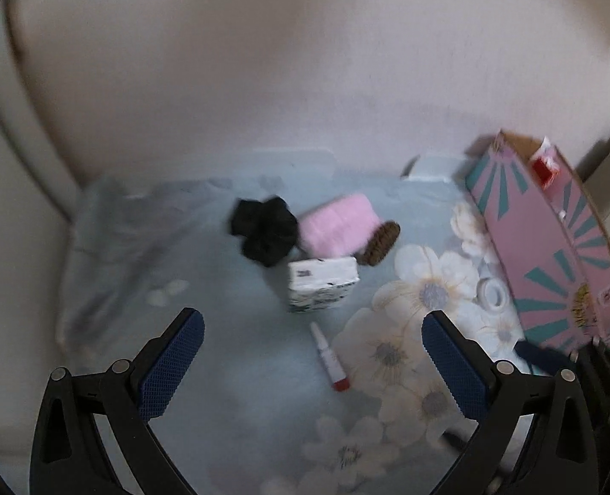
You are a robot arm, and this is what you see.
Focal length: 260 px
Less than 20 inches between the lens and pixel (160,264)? yes
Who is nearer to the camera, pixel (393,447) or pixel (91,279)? That's pixel (393,447).
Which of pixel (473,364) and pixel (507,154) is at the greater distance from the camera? I think pixel (507,154).
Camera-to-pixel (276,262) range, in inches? Approximately 9.0 inches.
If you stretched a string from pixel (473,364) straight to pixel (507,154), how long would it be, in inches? approx 11.5 inches
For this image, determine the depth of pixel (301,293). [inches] About 6.8 inches.
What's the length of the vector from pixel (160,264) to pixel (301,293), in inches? ~5.6 inches
